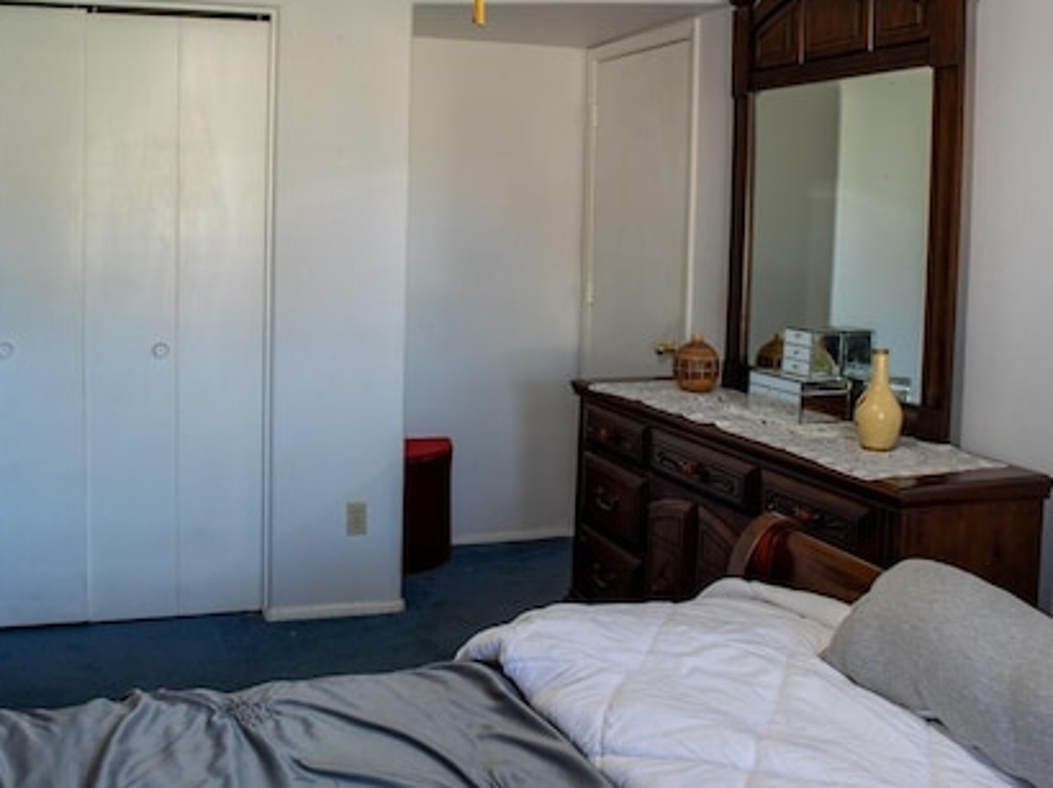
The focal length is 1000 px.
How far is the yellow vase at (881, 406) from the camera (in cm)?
241.8
